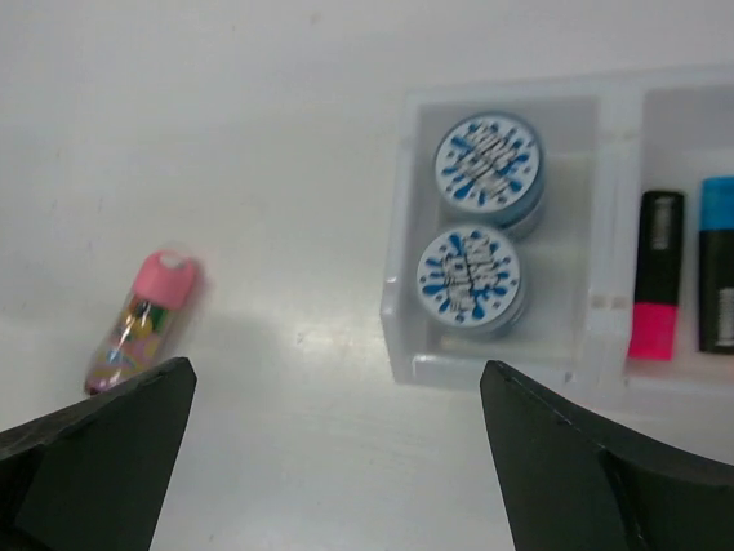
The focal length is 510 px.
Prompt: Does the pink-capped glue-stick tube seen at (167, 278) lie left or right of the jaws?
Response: left

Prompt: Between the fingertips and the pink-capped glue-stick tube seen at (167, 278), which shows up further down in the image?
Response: the fingertips

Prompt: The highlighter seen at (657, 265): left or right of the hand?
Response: right

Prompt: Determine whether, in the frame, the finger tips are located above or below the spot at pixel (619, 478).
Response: above

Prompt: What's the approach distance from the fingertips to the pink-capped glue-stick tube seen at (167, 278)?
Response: 19.6cm

